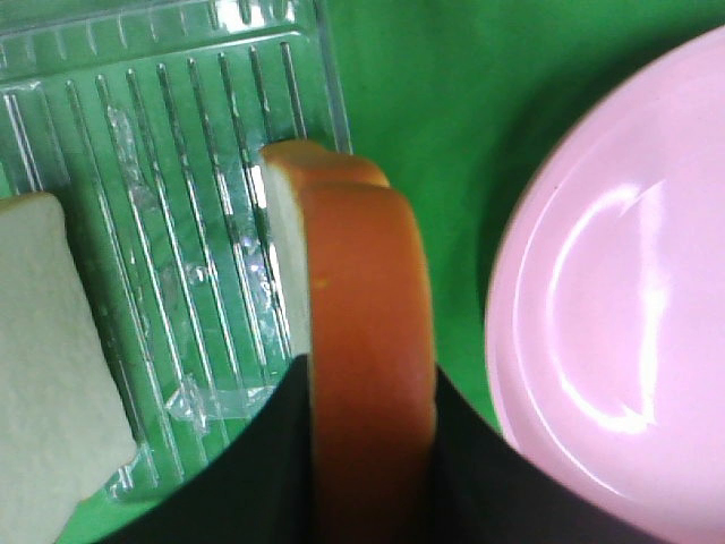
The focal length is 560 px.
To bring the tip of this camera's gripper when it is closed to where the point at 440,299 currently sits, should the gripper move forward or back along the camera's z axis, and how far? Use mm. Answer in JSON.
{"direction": "forward", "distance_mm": 97}

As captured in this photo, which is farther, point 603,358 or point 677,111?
point 603,358

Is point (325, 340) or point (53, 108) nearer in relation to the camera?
point (325, 340)

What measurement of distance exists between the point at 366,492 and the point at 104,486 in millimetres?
199

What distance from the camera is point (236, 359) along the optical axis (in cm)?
22.1

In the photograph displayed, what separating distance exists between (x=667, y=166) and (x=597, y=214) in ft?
0.102

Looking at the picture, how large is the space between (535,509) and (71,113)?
0.198m

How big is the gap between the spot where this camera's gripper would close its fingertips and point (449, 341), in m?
0.107

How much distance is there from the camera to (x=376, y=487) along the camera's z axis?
0.079m

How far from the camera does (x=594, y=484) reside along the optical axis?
0.722ft

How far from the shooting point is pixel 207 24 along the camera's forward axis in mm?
192

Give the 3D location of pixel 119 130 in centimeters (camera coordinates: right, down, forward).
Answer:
(-8.6, -4.2, 20.2)

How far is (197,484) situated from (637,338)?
0.630ft

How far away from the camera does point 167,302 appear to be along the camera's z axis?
0.216 metres

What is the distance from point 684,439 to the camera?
0.748 ft

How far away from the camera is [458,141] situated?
0.667 feet

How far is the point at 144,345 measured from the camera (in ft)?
0.720

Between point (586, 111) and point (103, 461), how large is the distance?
0.213 m

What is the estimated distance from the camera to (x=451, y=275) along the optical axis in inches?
8.47

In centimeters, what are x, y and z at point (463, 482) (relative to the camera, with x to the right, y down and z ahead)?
(1.3, 3.1, 7.3)

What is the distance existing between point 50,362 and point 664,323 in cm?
21.9

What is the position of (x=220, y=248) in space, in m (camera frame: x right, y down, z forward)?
(-0.053, 0.001, 0.212)

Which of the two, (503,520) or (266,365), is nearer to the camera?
(503,520)

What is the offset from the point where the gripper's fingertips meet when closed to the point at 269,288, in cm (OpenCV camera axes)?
(-3.5, -1.6, 9.4)

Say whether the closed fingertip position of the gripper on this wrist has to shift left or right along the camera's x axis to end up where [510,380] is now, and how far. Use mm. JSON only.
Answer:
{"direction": "right", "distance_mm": 54}

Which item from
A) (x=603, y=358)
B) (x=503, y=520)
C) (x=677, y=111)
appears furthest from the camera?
(x=603, y=358)

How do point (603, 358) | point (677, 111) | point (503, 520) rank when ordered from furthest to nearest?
point (603, 358) > point (677, 111) > point (503, 520)
